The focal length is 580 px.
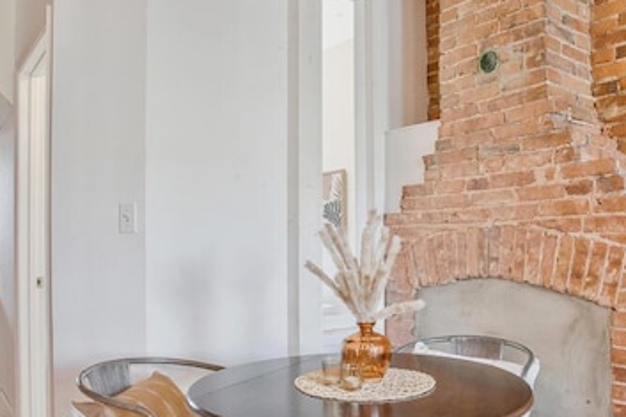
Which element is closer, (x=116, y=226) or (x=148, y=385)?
(x=148, y=385)

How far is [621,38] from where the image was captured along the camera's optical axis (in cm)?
247

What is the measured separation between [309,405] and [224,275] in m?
1.23

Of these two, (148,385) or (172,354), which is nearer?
(148,385)

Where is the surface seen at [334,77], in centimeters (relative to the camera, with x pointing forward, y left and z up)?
(378, -14, 82)

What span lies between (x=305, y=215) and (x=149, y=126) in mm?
795

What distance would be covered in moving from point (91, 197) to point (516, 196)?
1745 mm

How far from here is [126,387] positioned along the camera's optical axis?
2103 mm

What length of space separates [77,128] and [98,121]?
0.28ft

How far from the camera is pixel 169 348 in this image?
2.51 metres

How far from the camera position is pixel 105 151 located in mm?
2449

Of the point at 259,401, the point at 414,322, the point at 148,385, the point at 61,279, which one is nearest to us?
the point at 259,401

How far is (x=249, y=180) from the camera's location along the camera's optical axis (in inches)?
109

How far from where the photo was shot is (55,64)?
241 centimetres

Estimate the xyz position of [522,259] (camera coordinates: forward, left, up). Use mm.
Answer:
(2353, -864, -214)

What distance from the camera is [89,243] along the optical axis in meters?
2.41

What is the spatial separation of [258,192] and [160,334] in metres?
0.78

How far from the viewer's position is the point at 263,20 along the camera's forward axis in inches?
113

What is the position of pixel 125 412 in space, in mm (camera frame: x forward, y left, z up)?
(1701, 549, -600)

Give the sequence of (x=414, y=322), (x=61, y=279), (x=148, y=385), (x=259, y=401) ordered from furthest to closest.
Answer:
(x=414, y=322), (x=61, y=279), (x=148, y=385), (x=259, y=401)

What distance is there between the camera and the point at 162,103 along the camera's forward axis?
256cm

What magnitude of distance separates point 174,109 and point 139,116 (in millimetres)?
166

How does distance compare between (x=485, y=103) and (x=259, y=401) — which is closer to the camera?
(x=259, y=401)
